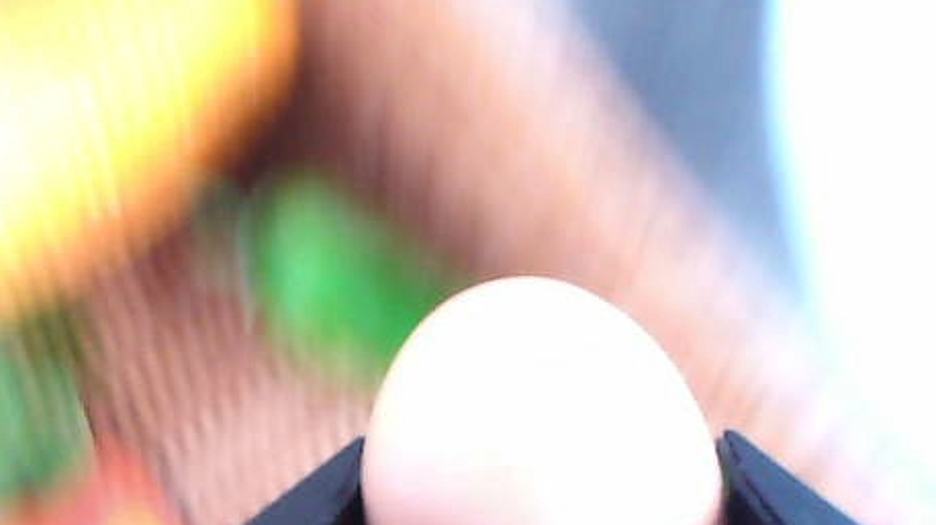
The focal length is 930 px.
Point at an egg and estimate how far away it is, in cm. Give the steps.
Position in the image: (544, 491)
Opposite edges: (364, 502), (720, 502)
Size in pixels = 720 − 364 = 356 px
Real size ≈ 4.0 cm
Depth = focal length × real size / size in pixels = 930 × 4.0 / 356 = 10.4 cm
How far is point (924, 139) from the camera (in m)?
0.308
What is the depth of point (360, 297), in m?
0.224
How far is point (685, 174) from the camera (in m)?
0.293
